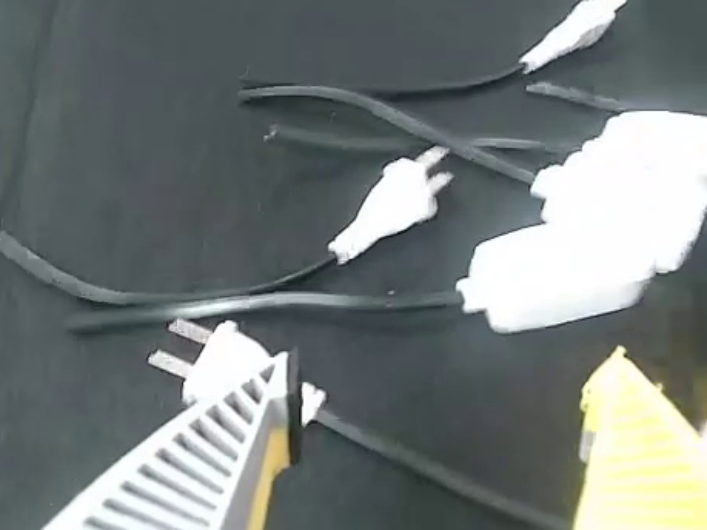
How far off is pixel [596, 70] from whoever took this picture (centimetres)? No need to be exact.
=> About 32 cm.
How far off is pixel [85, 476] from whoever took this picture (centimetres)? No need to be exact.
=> About 20 cm.
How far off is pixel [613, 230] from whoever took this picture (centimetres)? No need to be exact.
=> About 25 cm.
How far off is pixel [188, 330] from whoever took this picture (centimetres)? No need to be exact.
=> About 23 cm.
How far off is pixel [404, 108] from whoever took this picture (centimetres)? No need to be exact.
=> About 30 cm.
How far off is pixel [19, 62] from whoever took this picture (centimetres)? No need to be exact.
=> About 30 cm.
